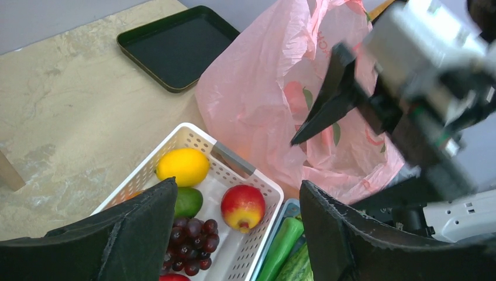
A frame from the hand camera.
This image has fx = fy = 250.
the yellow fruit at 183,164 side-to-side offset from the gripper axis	Left by 99 mm.
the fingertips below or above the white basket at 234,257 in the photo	Above.
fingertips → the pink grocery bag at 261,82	192 mm.
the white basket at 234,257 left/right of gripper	Left.
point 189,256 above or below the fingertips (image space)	Below.
